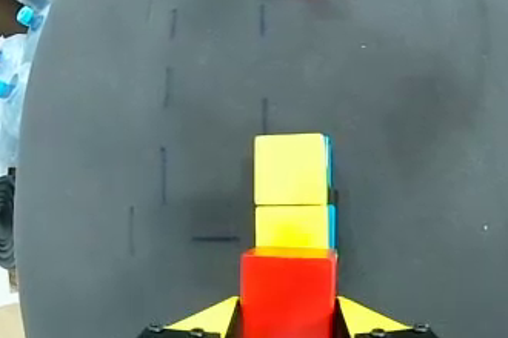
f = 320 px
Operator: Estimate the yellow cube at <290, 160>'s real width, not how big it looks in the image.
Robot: About 32 mm
